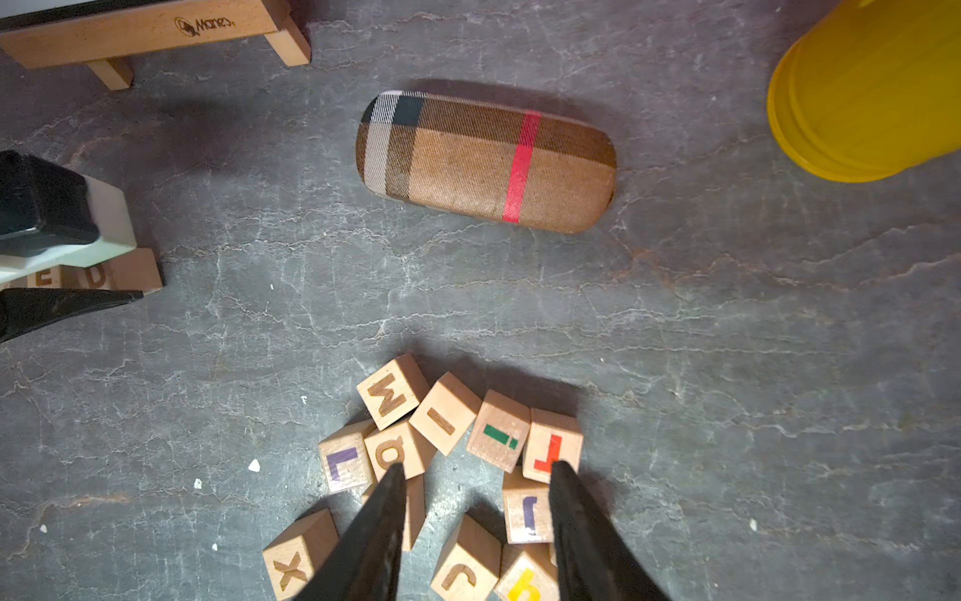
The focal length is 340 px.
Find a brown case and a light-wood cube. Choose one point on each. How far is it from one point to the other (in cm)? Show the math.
Brown case: at (502, 164), depth ≈ 19.2 cm
Light-wood cube: at (298, 552), depth ≈ 20.8 cm
Gap in the image plane ≈ 25.1 cm
Depth gap = 20.8 - 19.2 = 1.6 cm
Straight-line distance = √(gap in the image plane² + depth gap²) = √(25.1² + 1.6²) = 25.2 cm
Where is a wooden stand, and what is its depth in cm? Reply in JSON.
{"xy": [95, 40], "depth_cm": 21.7}
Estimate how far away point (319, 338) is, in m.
0.245
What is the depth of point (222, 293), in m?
0.257
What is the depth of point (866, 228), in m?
0.197
